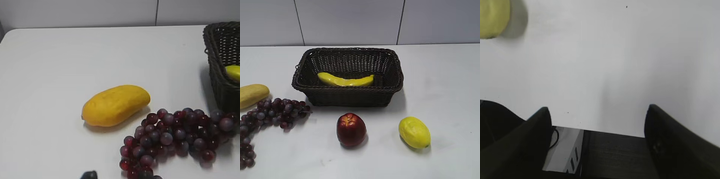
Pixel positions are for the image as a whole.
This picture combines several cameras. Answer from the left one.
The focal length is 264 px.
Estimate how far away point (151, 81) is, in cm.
53.0
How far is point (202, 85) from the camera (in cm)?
51.9
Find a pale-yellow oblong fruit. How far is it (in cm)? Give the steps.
Position in the image: (116, 105)
Opposite edges: (84, 120), (145, 90)
Apparent size = √((145 - 84)² + (120 - 90)²) = 68 px
Physical size ≈ 11.3 cm
Distance = focal length · physical size / apparent size = 264 · 11.3 / 68 = 43.9 cm
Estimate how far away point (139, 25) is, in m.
0.69
